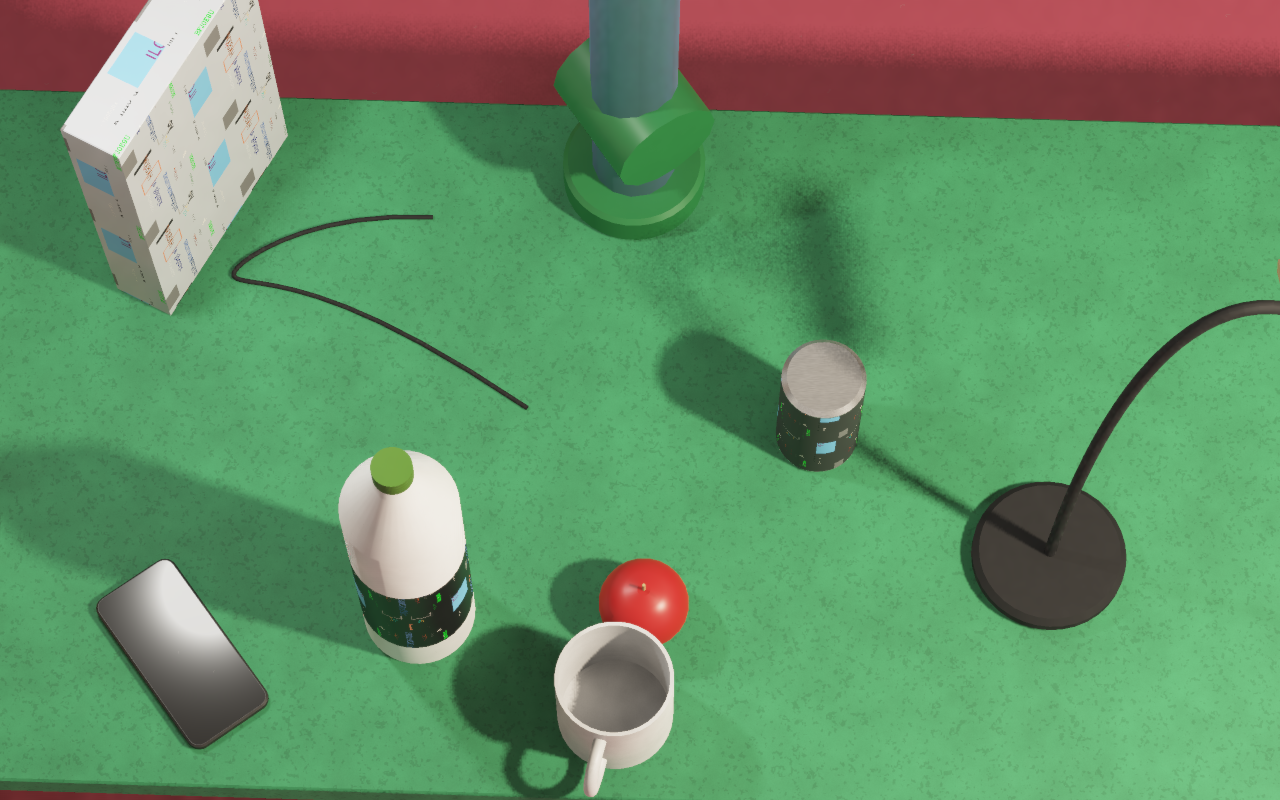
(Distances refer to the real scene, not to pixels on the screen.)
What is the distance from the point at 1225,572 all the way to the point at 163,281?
2.884 feet

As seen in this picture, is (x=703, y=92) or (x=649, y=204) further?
(x=703, y=92)

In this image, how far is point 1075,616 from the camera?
99.69 inches

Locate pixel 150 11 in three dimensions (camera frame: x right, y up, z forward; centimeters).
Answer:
(-36.9, 29.3, 243.5)

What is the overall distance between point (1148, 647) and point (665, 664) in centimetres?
38.8

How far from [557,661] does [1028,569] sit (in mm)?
388

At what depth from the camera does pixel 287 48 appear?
3.531 meters

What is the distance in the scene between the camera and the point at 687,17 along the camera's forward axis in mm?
3545

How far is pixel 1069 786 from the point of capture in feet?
8.193

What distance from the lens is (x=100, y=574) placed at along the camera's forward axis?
2.564m

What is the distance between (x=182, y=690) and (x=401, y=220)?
44.0cm

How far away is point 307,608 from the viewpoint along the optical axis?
255.3 centimetres

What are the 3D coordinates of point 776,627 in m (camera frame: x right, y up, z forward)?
(0.108, -0.179, 2.547)

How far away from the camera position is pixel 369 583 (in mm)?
2385

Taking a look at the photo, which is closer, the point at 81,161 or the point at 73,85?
the point at 81,161

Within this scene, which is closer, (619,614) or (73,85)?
(619,614)

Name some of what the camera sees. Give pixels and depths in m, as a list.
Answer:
- box (175,139): 2.477 m
- can (820,405): 2.488 m

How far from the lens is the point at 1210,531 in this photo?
2578mm
